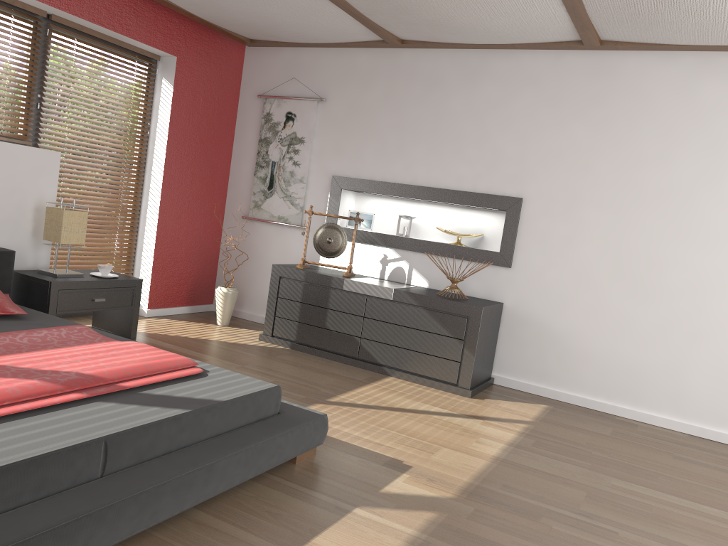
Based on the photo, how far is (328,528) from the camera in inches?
85.4

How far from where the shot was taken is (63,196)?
4.51 m

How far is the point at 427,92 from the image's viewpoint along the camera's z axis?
487 centimetres

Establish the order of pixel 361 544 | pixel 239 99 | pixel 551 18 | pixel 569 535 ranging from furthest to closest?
pixel 239 99 → pixel 551 18 → pixel 569 535 → pixel 361 544

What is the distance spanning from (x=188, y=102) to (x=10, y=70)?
4.53ft

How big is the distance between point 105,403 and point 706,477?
2948 mm

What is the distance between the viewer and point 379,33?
4.45 meters

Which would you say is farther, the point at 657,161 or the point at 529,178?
the point at 529,178

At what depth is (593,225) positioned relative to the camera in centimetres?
432

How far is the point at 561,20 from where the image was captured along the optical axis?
3667 millimetres

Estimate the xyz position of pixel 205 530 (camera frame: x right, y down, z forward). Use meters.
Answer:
(-0.51, 0.83, 2.04)

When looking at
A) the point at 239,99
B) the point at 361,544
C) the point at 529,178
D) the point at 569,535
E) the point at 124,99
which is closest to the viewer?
the point at 361,544

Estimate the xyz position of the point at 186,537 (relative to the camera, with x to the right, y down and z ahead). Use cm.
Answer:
(-56, 83, 198)

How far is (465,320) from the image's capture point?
4.16 m

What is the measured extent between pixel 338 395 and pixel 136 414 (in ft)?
5.79

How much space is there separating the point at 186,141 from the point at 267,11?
4.84ft

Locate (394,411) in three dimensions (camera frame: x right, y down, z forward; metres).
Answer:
(0.18, 0.79, 3.61)

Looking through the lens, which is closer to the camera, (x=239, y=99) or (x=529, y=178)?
(x=529, y=178)

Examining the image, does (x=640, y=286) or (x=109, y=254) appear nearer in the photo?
(x=640, y=286)

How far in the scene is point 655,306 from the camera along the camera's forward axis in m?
4.14

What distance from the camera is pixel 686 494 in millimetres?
2988

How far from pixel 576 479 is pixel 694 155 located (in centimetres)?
231

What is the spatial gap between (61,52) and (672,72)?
412 centimetres
